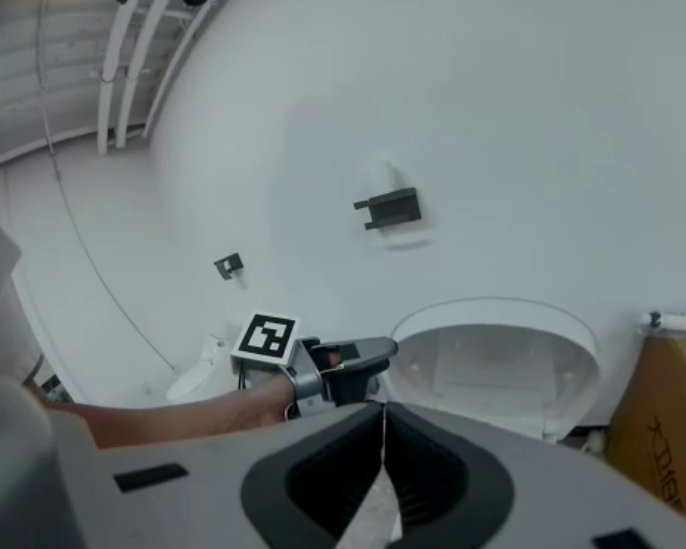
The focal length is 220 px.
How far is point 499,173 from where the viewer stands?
0.470 metres

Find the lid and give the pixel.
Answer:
(497, 357)

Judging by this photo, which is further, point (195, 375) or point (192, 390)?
point (195, 375)

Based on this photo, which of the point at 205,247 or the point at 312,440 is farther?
the point at 205,247

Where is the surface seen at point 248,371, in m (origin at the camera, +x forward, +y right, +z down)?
(0.239, -0.111, 0.108)

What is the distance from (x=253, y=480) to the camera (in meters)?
0.048

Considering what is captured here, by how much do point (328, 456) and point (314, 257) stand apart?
0.930 metres

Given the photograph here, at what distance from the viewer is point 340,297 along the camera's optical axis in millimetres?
982

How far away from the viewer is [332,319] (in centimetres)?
107.0

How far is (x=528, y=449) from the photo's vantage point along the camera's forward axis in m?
0.046

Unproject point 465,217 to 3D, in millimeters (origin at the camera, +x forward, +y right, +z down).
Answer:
(567, 342, -169)

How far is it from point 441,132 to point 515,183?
24.3 cm

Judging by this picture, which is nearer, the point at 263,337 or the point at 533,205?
the point at 263,337

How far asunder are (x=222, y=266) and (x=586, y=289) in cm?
174.8

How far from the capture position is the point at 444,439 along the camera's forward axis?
0.062 metres

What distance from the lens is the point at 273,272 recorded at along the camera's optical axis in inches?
47.40

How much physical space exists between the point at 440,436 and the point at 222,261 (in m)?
1.539

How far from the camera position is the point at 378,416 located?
0.295ft
